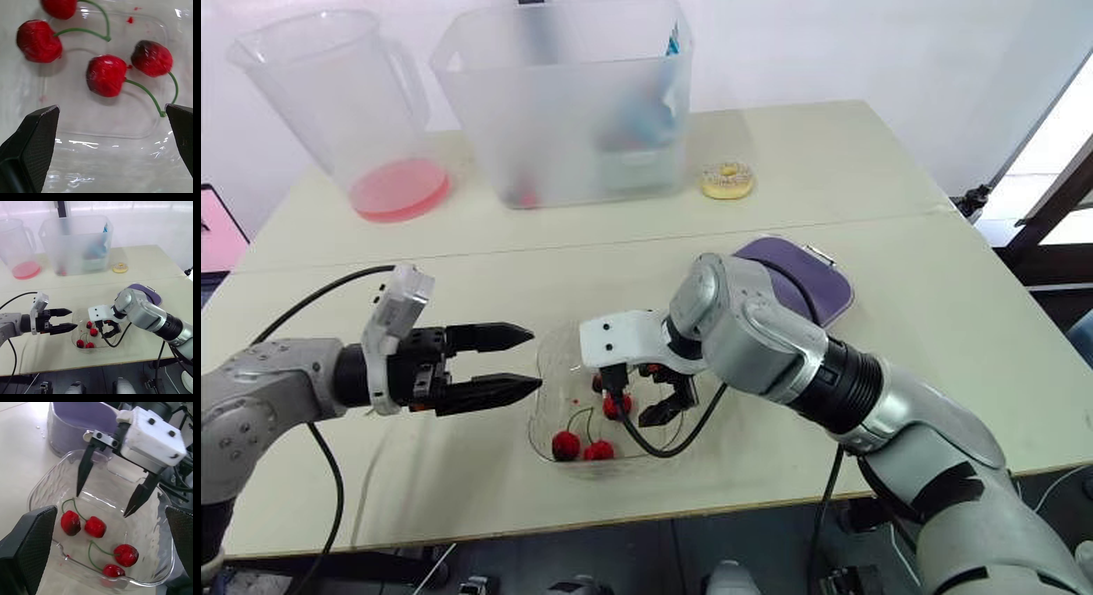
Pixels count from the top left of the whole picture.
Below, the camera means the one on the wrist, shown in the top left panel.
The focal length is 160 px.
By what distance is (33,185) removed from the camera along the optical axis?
64 millimetres

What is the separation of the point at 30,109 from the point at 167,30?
0.13 meters

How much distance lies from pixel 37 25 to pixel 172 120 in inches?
4.19

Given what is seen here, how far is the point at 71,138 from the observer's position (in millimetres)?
132

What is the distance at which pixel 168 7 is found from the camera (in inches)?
5.06

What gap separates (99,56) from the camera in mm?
118

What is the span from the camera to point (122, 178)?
0.13 m

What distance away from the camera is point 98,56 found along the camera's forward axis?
12.9 centimetres

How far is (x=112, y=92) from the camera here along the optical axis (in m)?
0.12

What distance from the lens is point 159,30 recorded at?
12.9cm

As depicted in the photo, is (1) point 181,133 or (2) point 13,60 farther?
(2) point 13,60

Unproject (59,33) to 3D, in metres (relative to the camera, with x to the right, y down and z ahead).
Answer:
(-0.028, -0.049, 0.122)

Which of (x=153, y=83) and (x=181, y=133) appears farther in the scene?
(x=153, y=83)

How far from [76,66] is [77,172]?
8.8 centimetres

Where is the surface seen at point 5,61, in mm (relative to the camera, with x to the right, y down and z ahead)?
(-73, -28, 127)

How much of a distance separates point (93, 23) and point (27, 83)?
0.237ft

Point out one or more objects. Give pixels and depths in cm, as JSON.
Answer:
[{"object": "bowl floor", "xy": [87, 114], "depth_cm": 13.1}]
